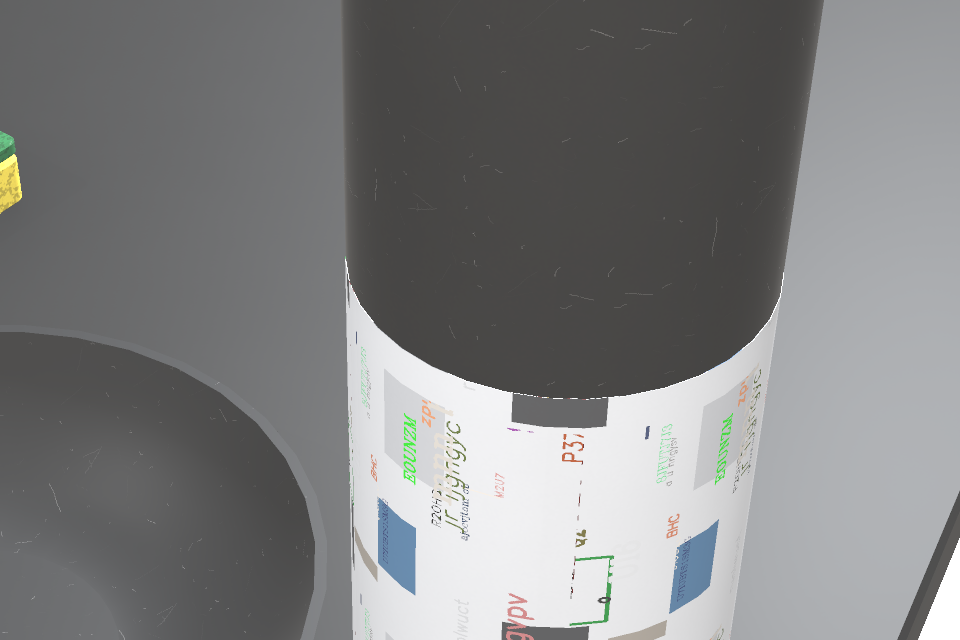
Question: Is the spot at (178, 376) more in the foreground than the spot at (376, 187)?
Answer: nope

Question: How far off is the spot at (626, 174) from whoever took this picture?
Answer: 14.2 inches.

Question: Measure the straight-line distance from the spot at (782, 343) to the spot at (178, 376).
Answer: Estimated: 7.5 inches.

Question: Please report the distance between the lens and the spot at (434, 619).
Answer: It's about 17.4 inches away.

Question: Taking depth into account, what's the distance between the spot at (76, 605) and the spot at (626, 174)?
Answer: About 9.9 inches, straight-line.

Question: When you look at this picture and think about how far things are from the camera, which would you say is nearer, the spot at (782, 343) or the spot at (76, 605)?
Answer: Looks like the spot at (76, 605).

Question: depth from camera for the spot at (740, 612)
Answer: Roughly 22.1 inches from the viewpoint.

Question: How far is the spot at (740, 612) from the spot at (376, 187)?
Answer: They're about 8.7 inches apart.

